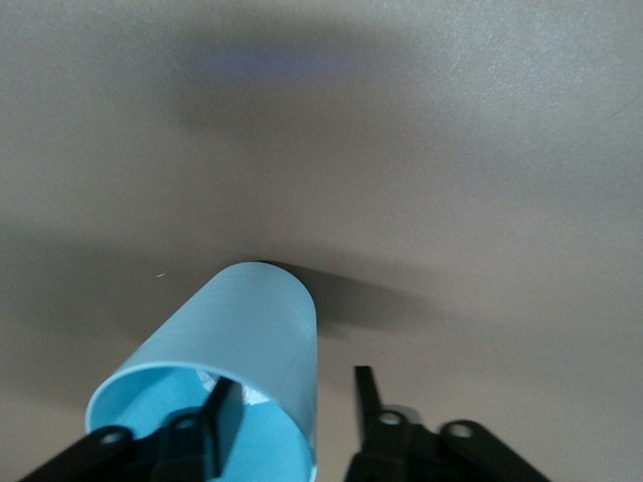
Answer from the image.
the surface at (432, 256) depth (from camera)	0.18 m
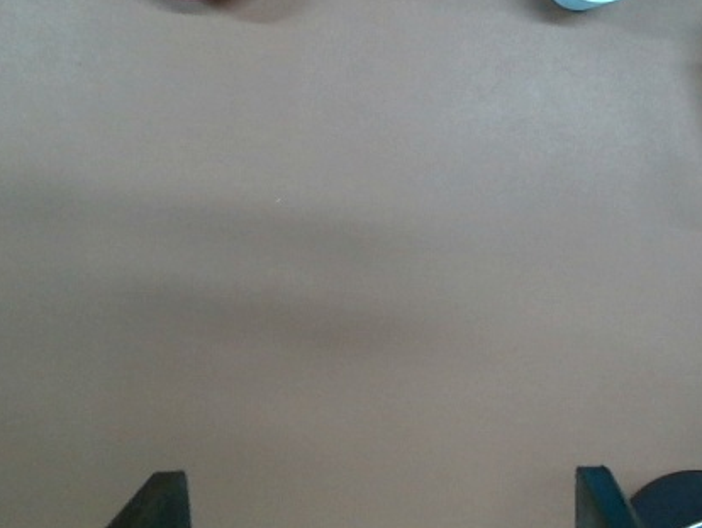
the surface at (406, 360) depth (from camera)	0.60 m
